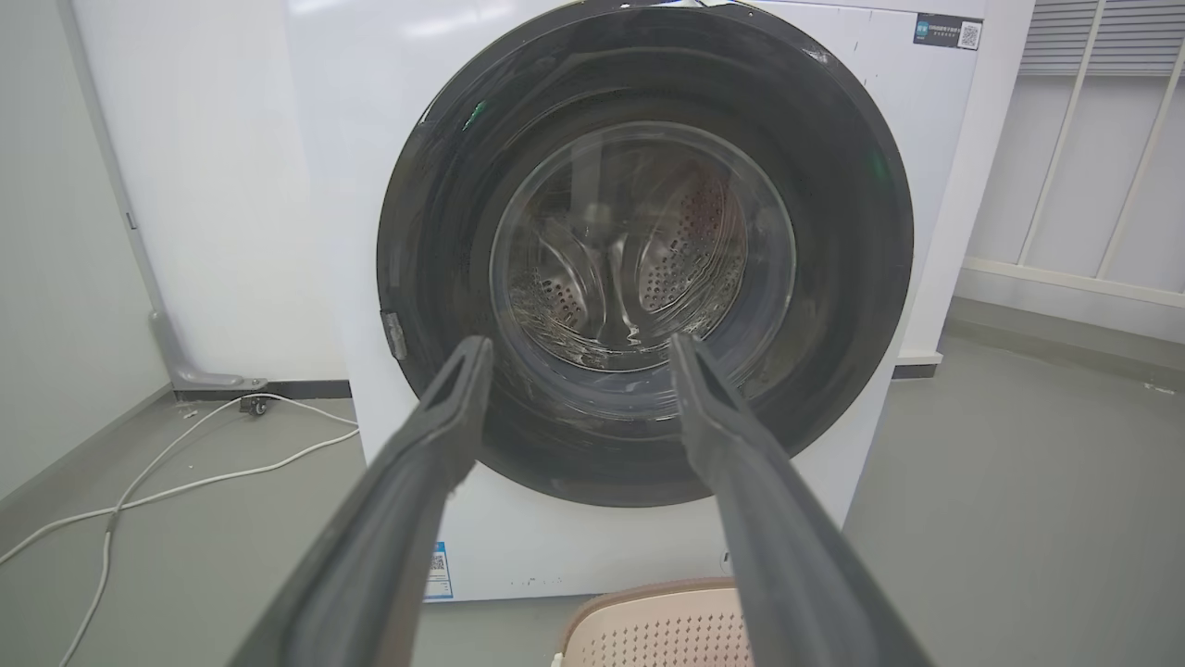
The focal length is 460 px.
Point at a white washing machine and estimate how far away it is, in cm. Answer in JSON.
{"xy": [615, 172], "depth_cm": 43.1}
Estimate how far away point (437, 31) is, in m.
0.358
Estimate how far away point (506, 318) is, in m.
0.471
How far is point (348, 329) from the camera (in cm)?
44.7
